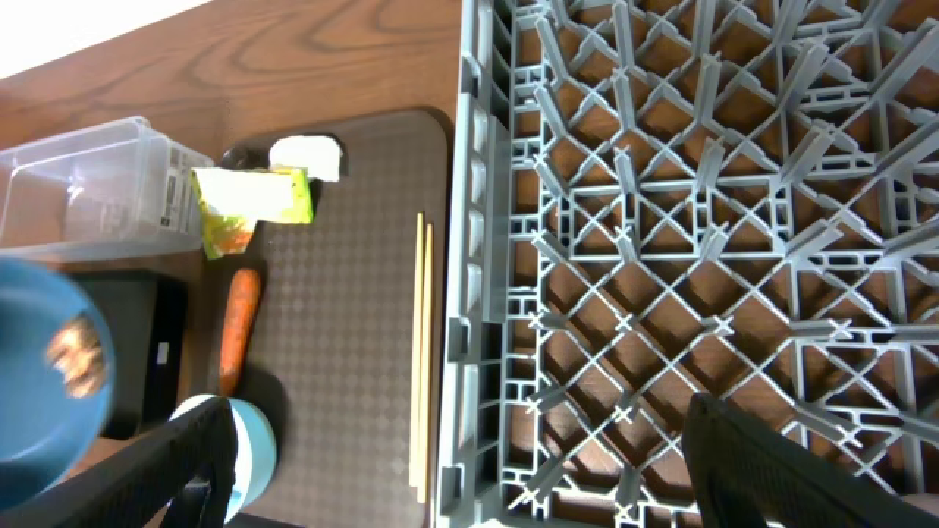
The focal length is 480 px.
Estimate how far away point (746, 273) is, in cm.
33.2
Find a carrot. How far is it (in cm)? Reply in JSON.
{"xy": [239, 326], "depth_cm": 48.9}
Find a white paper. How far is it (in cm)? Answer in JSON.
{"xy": [304, 154], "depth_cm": 48.5}
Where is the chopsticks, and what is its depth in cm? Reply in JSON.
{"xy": [417, 352], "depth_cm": 42.4}
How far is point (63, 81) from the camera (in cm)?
73.7
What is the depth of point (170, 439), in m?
0.07
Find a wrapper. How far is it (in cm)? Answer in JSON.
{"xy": [250, 206], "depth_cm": 49.2}
